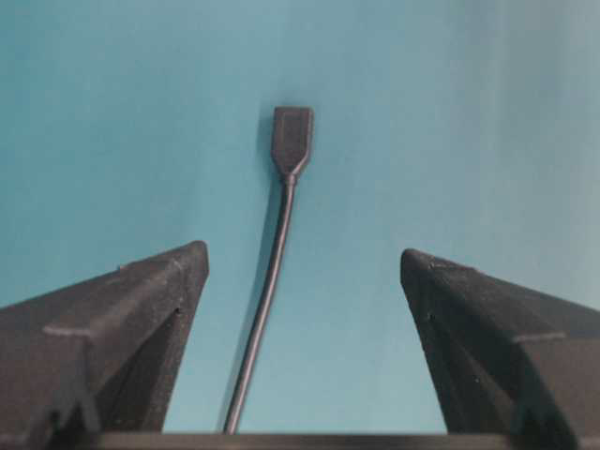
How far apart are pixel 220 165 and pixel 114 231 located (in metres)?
0.054

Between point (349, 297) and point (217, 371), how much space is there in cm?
6.6

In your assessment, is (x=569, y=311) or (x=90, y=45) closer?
(x=569, y=311)

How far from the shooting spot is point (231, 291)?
0.260m

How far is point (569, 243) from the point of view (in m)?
0.265

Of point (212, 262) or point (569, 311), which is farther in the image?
point (212, 262)

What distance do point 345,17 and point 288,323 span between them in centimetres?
14.1

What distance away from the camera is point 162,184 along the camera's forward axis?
10.36 inches

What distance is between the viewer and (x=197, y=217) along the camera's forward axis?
26.2cm

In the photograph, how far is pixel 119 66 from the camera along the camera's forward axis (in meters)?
0.267

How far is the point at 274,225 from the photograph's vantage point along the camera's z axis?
26.3 centimetres

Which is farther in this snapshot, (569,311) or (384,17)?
(384,17)

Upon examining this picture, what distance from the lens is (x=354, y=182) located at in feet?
0.872

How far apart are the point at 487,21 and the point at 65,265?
221mm

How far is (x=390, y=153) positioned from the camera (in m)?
0.267

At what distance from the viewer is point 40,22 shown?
0.269 meters

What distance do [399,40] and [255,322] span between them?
0.468ft

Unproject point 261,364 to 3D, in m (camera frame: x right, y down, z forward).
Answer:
(-0.012, 0.062, 0.258)

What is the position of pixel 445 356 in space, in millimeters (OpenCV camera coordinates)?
(32, 28, 123)

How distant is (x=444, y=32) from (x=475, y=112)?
0.040m

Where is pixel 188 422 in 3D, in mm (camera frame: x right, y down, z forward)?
(-43, 86, 256)
